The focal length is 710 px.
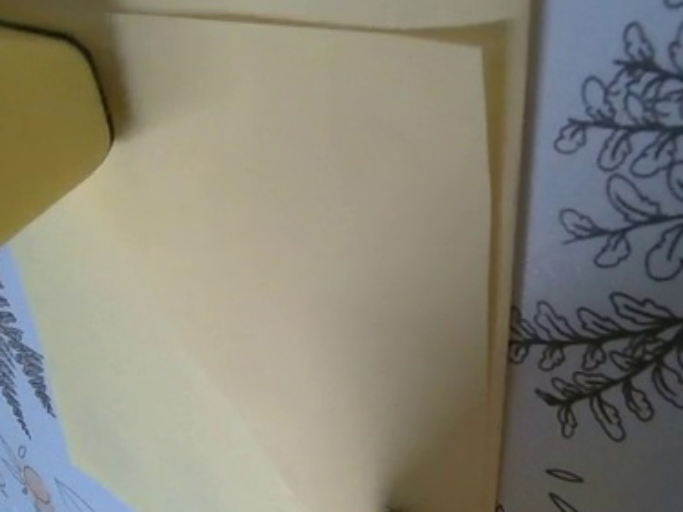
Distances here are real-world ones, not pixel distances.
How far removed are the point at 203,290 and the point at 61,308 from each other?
4.5 centimetres

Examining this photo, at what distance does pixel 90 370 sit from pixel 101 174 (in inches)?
1.71

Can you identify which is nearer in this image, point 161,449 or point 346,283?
point 346,283

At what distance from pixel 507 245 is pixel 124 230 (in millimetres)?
63

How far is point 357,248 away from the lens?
0.078 m

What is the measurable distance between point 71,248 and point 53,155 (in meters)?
0.037

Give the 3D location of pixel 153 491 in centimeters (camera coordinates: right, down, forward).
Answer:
(-3.5, 4.4, 13.3)

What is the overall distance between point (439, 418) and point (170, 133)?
49 mm

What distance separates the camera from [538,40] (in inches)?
2.28

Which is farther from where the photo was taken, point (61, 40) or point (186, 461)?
point (186, 461)

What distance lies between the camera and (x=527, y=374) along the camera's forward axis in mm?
70

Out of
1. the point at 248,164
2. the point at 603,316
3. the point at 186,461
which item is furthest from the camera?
the point at 186,461

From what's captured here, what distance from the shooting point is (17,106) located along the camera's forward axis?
0.082 metres

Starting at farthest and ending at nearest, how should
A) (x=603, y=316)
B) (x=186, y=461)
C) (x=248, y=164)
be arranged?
(x=186, y=461) > (x=248, y=164) > (x=603, y=316)

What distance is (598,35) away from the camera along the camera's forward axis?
0.055m

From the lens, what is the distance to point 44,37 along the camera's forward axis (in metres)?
0.086

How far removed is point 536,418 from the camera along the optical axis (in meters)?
0.071

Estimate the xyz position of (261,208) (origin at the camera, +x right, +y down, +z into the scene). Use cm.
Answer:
(-1.0, -0.6, 8.7)

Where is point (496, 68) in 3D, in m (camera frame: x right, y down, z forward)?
(0.013, -0.016, 0.061)

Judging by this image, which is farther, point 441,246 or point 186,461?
point 186,461

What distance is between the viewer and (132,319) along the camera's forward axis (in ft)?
0.380

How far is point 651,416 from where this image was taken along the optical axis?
0.205 feet

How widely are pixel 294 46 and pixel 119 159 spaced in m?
0.039
